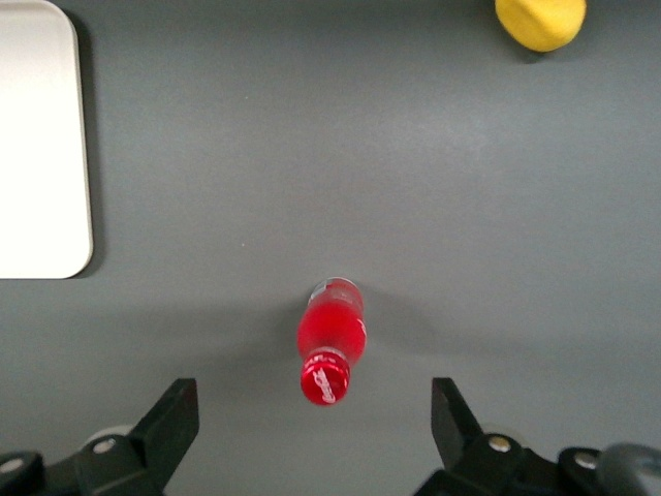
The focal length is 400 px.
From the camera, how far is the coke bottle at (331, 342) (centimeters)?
25.2 cm.

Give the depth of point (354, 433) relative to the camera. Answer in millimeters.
410 mm.

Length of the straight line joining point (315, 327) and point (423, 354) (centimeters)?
17.3 cm.

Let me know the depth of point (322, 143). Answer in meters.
0.382 m.

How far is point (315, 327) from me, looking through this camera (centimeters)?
27.2 cm.

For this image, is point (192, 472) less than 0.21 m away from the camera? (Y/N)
N.

